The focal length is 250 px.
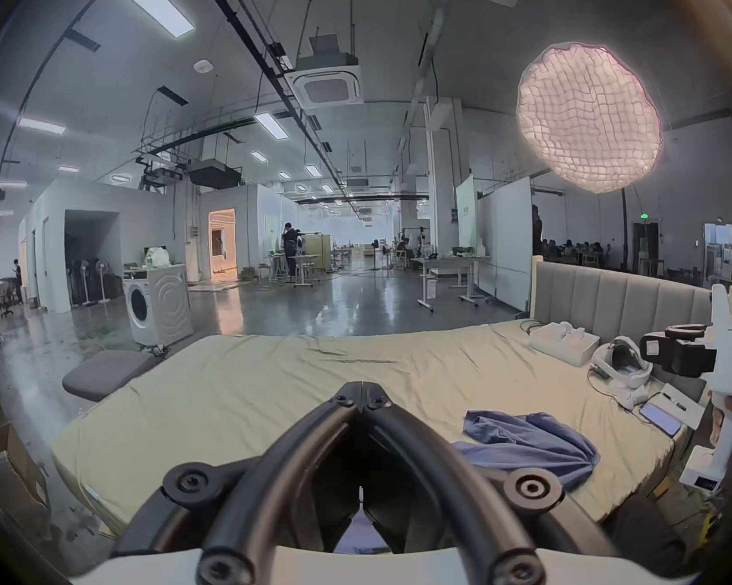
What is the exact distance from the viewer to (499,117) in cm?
535.5

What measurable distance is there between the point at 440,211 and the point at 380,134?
330.4 centimetres

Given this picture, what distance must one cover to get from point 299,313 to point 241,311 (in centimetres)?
104.4

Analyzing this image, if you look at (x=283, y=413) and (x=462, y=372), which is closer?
(x=283, y=413)

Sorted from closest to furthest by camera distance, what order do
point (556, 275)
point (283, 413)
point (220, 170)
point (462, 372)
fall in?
point (283, 413) < point (462, 372) < point (556, 275) < point (220, 170)

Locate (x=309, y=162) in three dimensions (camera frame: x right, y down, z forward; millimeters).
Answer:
(-1784, -4072, 6919)

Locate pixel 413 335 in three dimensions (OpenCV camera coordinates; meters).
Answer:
(0.237, 0.218, 1.231)

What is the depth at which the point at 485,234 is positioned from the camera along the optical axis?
396.5 cm

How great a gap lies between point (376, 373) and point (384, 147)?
810.1cm

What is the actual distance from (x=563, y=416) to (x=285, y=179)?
28.080ft

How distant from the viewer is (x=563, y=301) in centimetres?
99.4

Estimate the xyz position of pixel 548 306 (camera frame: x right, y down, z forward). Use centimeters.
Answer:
(99.7, 9.4, 111.9)

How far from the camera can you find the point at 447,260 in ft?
10.989

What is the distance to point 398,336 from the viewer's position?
1225mm

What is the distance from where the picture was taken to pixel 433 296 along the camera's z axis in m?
4.022

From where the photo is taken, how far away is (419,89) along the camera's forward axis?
4.040 metres

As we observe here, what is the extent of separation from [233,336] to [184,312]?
1680mm

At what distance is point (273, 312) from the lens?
363.2cm

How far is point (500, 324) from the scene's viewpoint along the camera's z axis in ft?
4.145

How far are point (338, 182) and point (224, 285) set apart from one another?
15.030 ft

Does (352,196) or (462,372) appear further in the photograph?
(352,196)

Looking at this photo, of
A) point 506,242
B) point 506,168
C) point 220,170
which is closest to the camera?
point 506,242

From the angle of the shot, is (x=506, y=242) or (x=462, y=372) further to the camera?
(x=506, y=242)
